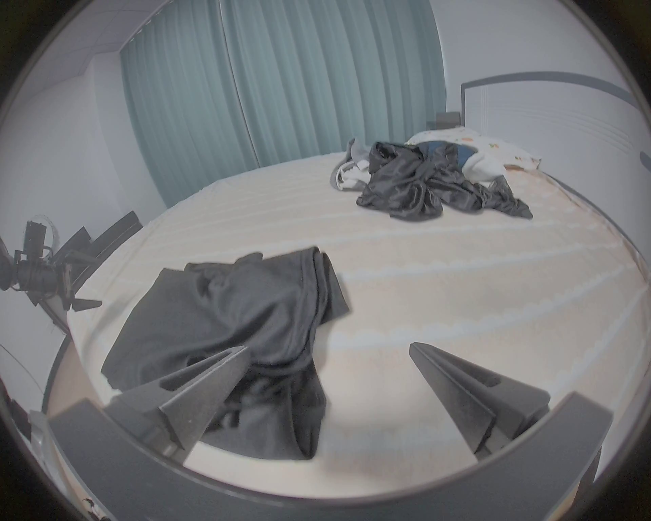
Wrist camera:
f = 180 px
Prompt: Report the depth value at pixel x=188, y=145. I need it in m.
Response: 1.300

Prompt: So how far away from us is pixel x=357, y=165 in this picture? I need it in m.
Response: 0.387

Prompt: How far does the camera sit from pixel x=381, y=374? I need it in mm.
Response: 117

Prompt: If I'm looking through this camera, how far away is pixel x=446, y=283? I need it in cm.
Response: 16.6

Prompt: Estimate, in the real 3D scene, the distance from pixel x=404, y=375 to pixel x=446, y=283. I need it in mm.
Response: 108

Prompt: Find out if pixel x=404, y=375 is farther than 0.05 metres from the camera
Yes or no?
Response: Yes.

